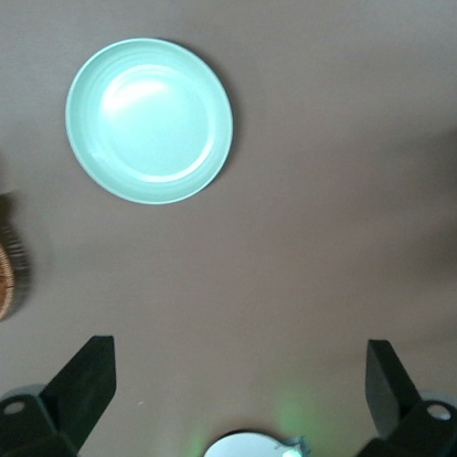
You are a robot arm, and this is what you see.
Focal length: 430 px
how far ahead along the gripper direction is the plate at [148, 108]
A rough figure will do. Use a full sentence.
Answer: Moving straight along its axis, the tool tip reaches the level of the plate at [148, 108] after 38 cm.
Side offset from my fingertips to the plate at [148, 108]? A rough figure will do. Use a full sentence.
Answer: Centering the tool tip on the plate at [148, 108] calls for a sideways translation of 14 cm to the left.
